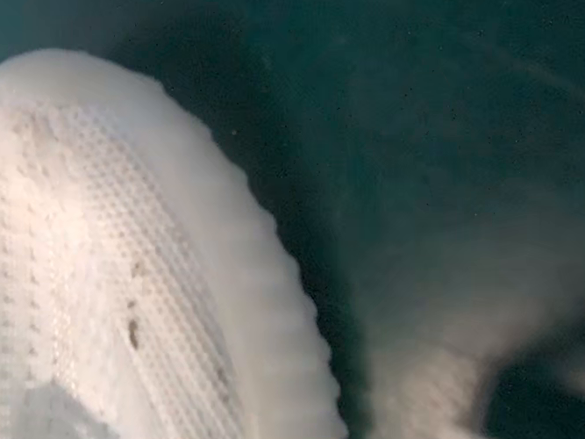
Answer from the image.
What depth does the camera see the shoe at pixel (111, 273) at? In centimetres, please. 10.1
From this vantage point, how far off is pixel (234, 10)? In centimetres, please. 11.0
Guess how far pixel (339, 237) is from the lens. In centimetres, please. 11.5
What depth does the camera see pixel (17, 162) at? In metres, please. 0.103
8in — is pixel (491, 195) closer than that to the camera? yes
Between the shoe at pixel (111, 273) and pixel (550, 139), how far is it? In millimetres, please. 66
